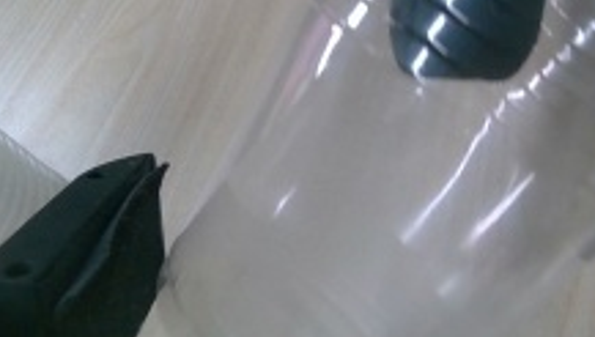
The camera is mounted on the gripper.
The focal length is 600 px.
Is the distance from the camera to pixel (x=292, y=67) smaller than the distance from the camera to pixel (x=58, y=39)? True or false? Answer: true
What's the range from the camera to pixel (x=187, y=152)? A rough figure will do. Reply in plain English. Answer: It's roughly 0.21 meters from the lens.
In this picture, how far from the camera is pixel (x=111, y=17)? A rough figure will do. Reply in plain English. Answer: Roughly 0.27 meters from the viewpoint.
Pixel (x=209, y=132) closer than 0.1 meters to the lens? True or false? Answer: false
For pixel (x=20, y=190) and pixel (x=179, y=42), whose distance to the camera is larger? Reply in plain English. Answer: Pixel (x=179, y=42) is more distant.
